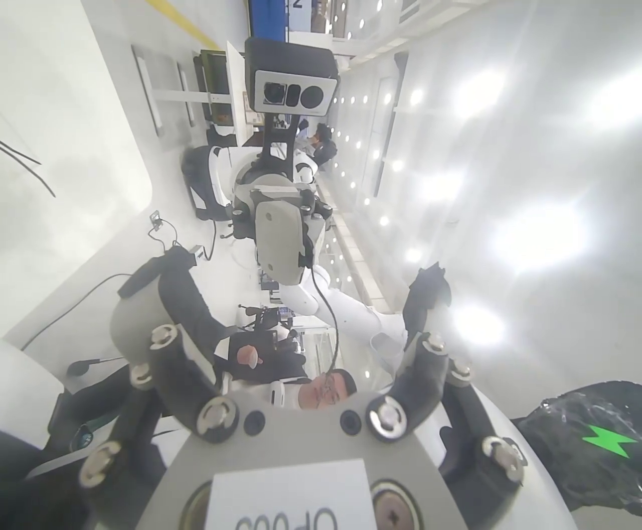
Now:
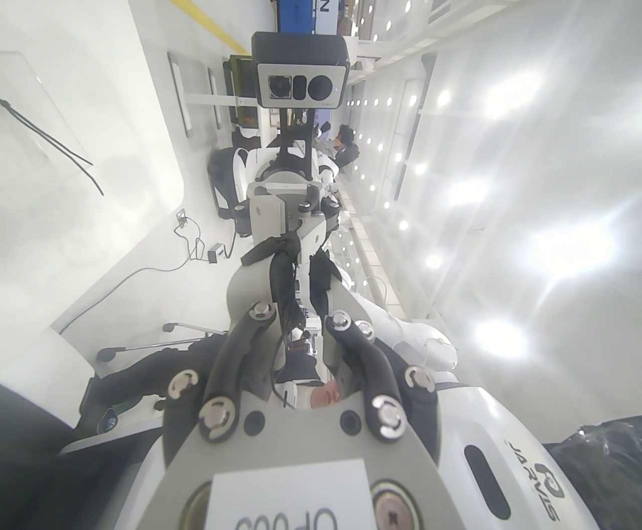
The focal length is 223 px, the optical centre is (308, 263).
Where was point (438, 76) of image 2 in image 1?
[411, 74]
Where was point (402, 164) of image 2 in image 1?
[380, 161]
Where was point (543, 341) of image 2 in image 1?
[515, 325]
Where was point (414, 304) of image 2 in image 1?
[396, 297]
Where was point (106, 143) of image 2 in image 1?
[57, 141]
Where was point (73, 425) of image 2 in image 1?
[41, 446]
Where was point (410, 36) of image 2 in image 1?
[382, 35]
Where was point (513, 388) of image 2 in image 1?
[490, 371]
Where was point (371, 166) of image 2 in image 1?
[351, 164]
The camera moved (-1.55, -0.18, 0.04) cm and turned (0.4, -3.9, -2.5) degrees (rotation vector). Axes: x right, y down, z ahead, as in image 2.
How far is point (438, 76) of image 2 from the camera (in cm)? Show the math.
In image 1: (411, 74)
Lens distortion: small
Without the rotation = (411, 74) rotated by (-0.4, 3.9, 2.5) degrees = (438, 75)
Disparity in y = 75 - 76 = -1 px, too small to triangulate
Depth by eye ≈ 456.8 cm
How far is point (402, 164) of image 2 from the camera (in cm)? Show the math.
In image 1: (380, 161)
Lens distortion: small
Without the rotation = (380, 161) rotated by (-0.4, 3.9, 2.5) degrees = (401, 164)
Disparity in x = 401 - 402 = -1 px, too small to triangulate
Depth by eye ≈ 561.9 cm
